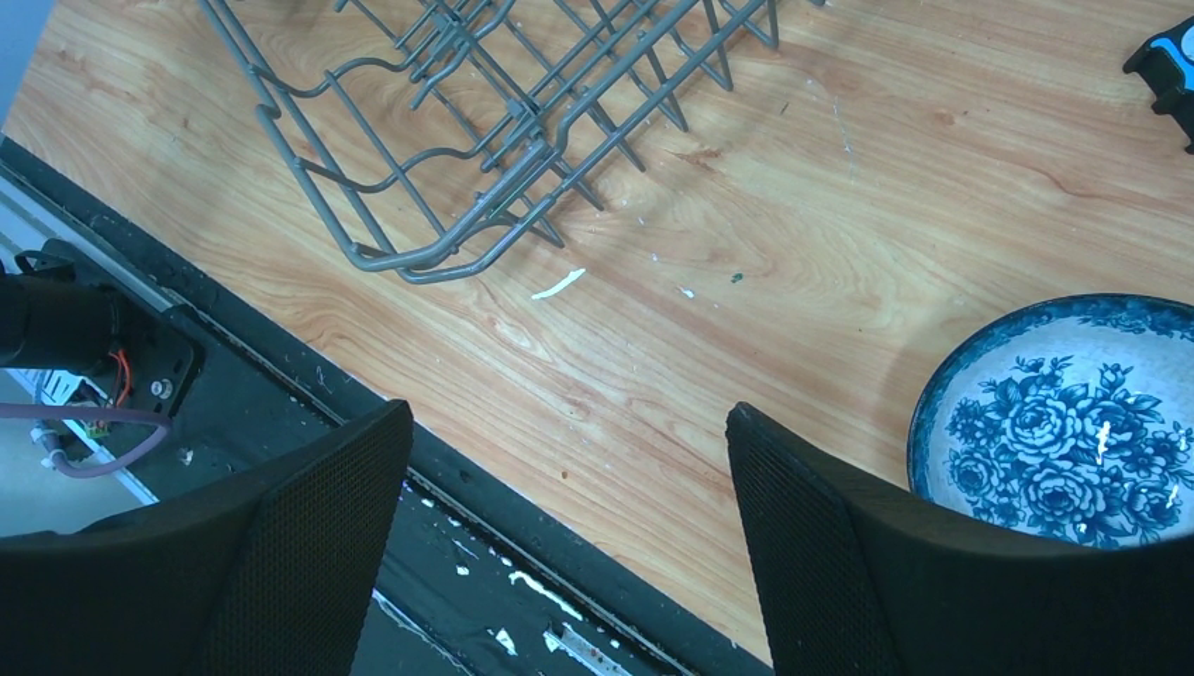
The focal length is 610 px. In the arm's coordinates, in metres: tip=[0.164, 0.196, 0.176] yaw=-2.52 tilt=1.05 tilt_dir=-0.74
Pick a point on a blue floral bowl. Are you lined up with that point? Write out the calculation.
Blue floral bowl: pixel (1051, 437)
Going straight down, the gripper lands at: (695, 418)
Gap right in the picture ≈ 0.145 m
Gap up in the picture ≈ -0.008 m
Picture right, in the arm's axes = (cos(yaw), sin(yaw)) = (cos(-2.52), sin(-2.52)) = (-0.813, -0.582)
Picture up, in the arm's axes = (-sin(yaw), cos(yaw)) = (0.582, -0.813)
Move = gap right × picture right + gap up × picture up = 0.145 × (-0.813, -0.582) + (-0.008) × (0.582, -0.813) = (-0.123, -0.078) m
Goal = tip + move = (0.164, 0.196) + (-0.123, -0.078) = (0.041, 0.118) m
Length of the move = √((-0.123)² + (-0.078)²) = 0.146 m
Lined up (within 0.02 m)? 0.146 ≥ 0.02, so no
